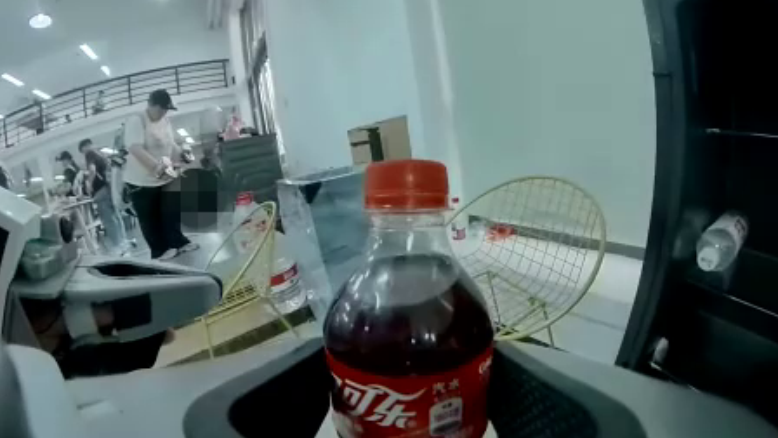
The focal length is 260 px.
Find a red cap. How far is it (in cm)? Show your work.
Location: (395, 183)
Endpoints: (365, 185), (447, 185)
Size in pixels = 447 - 365 = 82 px
Physical size ≈ 3.0 cm
Depth = focal length × physical size / size in pixels = 260 × 3.0 / 82 = 9.5 cm
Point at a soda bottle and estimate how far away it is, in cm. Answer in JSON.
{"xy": [407, 325], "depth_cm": 8.0}
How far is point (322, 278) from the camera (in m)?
0.954
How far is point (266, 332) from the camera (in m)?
1.273
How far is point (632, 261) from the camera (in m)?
0.766
